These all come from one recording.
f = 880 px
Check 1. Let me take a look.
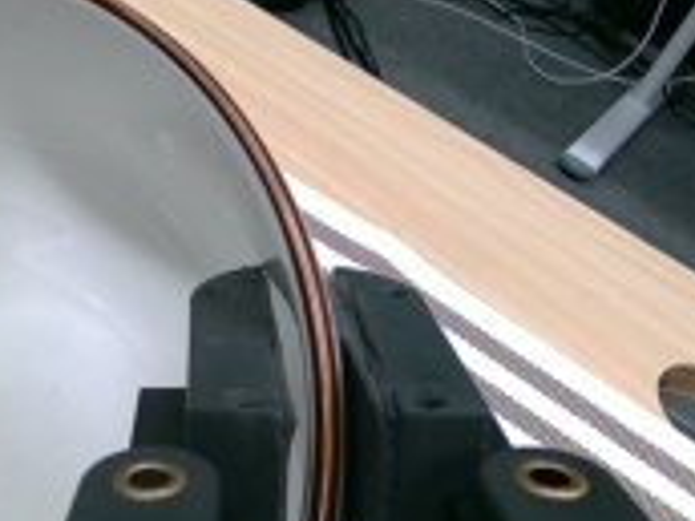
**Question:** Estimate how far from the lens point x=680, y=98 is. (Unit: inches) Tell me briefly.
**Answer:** It's 82.0 inches away.

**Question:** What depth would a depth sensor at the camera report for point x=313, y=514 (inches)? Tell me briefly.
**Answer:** Depth: 2.8 inches.

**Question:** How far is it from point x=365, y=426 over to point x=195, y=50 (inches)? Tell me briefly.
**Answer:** Best guess: 14.6 inches.

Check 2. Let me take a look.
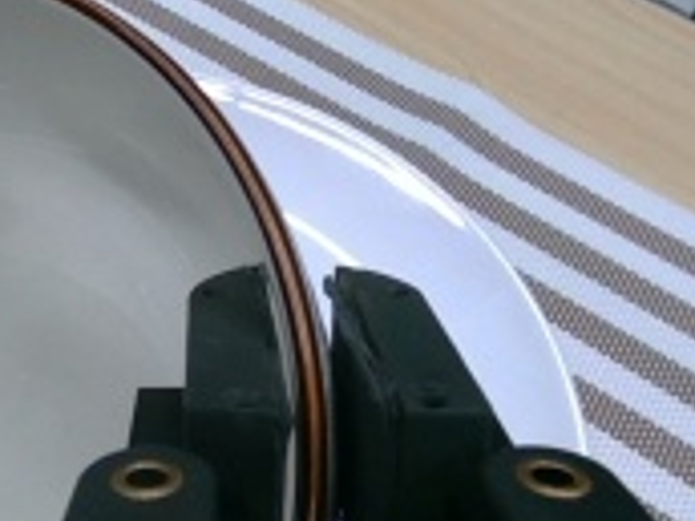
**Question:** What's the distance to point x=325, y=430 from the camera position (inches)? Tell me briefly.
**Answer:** Looks like 3.0 inches.

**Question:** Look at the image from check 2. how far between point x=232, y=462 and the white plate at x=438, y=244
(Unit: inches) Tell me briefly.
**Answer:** Somewhere around 6.6 inches.

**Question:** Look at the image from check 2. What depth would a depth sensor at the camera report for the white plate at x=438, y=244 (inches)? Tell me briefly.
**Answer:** Looks like 9.1 inches.

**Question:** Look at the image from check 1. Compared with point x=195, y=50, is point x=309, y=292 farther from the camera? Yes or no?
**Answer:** no

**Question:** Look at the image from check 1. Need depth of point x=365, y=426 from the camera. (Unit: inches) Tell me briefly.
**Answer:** It's 3.0 inches away.

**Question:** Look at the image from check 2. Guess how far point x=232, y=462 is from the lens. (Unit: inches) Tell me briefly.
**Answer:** I'd estimate 2.7 inches.

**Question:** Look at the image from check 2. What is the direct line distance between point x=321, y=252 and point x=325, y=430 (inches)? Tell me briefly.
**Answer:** Somewhere around 6.0 inches.

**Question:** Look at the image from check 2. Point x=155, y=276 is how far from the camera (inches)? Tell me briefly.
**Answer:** About 4.7 inches.

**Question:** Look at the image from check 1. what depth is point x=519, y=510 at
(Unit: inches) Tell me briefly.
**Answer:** 2.5 inches, roughly.

